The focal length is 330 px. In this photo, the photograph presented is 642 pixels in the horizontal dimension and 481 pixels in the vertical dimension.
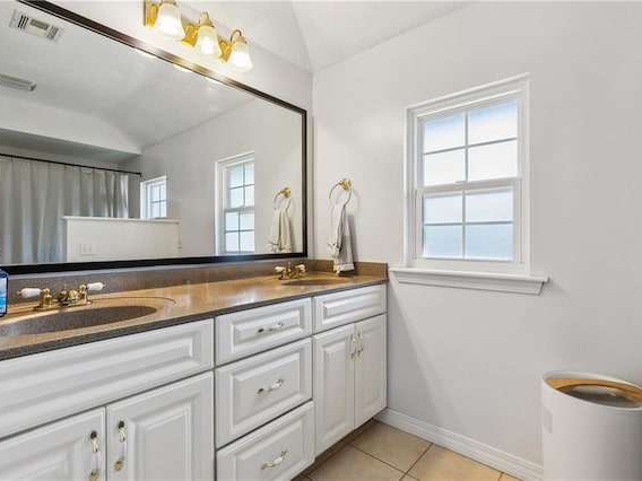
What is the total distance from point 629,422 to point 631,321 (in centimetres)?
42

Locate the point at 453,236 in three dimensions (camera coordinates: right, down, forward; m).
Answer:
(0.74, -0.02, 1.91)

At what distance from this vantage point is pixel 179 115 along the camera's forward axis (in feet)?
5.71

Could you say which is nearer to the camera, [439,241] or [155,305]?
[155,305]

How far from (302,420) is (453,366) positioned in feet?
2.89

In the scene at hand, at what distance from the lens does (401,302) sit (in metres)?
2.01

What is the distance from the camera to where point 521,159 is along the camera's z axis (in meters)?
1.68

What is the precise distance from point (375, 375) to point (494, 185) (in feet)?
4.04

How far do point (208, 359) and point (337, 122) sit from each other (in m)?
1.76

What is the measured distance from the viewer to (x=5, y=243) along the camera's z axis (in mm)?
1193

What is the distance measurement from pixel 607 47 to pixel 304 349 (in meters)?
1.80

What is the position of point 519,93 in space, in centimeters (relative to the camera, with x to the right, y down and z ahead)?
(98, -73, 169)

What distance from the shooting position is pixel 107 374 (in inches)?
35.5

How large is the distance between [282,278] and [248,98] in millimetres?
1116

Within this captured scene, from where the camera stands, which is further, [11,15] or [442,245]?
[442,245]

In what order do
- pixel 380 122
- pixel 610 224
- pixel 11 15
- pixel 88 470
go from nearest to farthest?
pixel 88 470 → pixel 11 15 → pixel 610 224 → pixel 380 122

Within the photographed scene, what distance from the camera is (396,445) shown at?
187 cm

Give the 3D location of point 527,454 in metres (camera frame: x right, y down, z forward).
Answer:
(0.97, 1.01, 1.62)

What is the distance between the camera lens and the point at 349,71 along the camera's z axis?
2.23 m

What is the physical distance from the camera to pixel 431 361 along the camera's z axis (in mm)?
1912

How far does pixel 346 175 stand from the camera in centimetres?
225

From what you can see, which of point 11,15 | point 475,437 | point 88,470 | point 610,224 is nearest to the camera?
point 88,470
